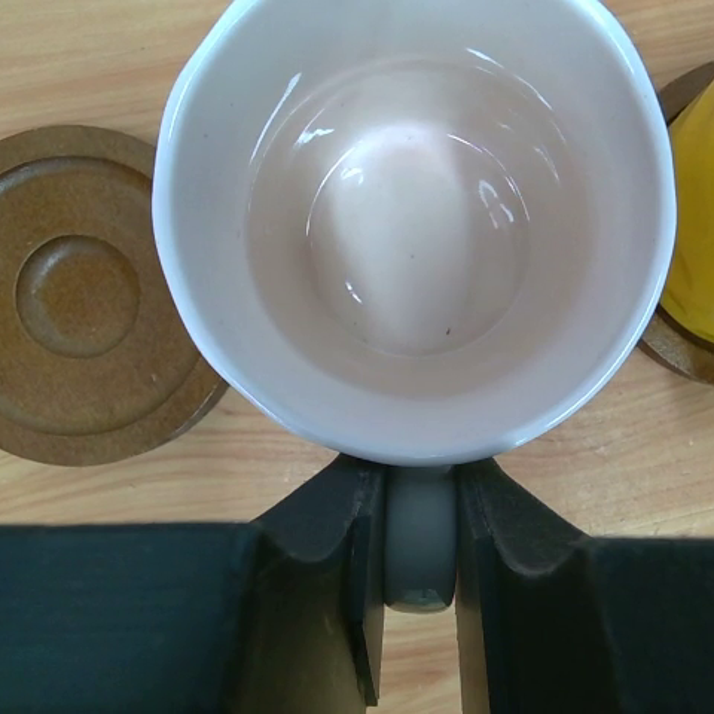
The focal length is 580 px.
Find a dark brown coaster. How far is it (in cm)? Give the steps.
Location: (75, 368)
Edges: (6, 138), (103, 461)
Apparent size = √((103 − 6)² + (461 − 138)²) = 337 px
True size ≈ 10.9 cm
Depth = focal length × true size ÷ apparent size = 580 × 10.9 ÷ 337 = 18.8 cm
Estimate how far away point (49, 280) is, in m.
0.190
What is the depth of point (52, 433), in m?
0.187
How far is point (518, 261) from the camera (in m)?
0.131
